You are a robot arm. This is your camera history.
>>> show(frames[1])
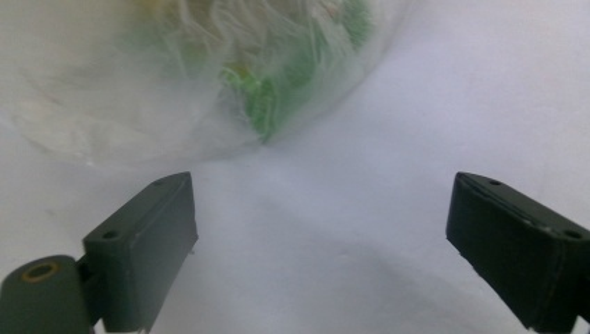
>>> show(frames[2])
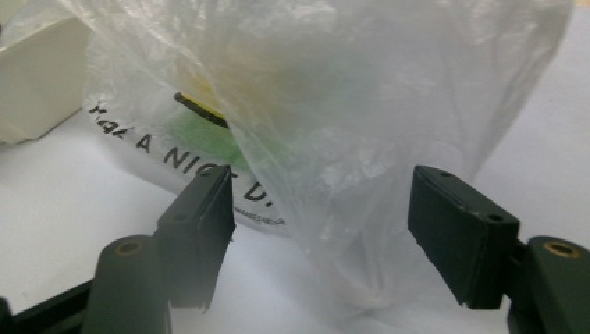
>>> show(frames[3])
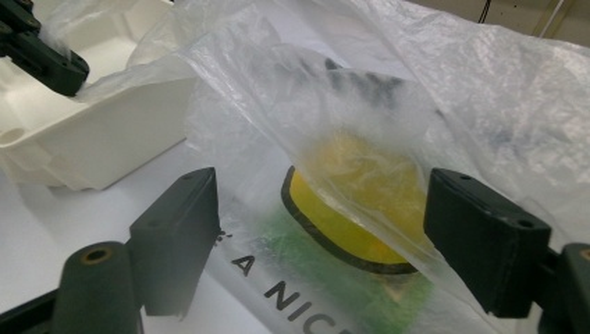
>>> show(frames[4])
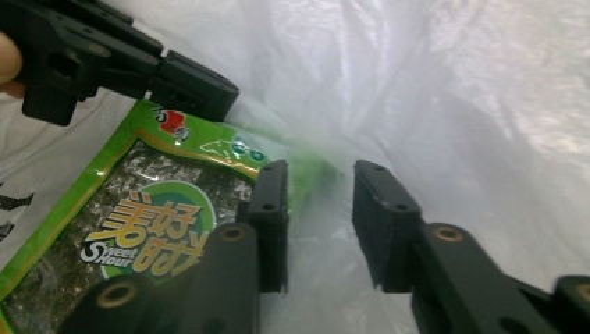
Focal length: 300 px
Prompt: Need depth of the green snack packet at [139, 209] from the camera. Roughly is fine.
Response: Approximately 0.14 metres.

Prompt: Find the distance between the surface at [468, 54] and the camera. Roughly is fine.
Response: Roughly 0.17 metres.

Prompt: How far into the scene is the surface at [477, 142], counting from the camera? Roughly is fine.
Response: It's about 0.16 metres away.

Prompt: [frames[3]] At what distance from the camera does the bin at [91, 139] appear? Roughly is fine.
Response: The camera is 0.23 metres from the bin at [91, 139].

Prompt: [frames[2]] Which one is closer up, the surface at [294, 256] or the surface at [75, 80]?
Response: The surface at [294, 256] is closer to the camera.

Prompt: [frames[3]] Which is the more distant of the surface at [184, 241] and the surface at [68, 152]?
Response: My answer is the surface at [68, 152].

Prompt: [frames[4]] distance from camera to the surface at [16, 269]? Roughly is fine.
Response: The camera is 0.14 metres from the surface at [16, 269].

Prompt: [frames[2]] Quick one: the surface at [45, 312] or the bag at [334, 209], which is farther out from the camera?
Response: Farther: the bag at [334, 209]

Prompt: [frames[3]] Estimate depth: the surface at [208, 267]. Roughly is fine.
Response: 0.21 metres from the camera.

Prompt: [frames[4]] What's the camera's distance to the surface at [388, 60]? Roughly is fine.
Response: That's 0.18 metres.

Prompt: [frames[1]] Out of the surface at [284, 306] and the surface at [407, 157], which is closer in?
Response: Going with the surface at [284, 306].

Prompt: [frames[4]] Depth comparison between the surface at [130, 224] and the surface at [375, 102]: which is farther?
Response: Looks like the surface at [375, 102].

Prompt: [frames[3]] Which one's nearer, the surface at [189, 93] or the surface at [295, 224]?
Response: the surface at [295, 224]

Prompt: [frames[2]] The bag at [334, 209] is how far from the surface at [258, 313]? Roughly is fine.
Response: I'd say 0.07 metres.

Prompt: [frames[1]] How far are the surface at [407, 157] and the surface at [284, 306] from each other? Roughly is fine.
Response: They're about 0.09 metres apart.

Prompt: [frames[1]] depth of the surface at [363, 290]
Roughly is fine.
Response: The depth is 0.12 metres.

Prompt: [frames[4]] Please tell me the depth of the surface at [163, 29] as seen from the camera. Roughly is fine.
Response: The surface at [163, 29] sits about 0.22 metres away.

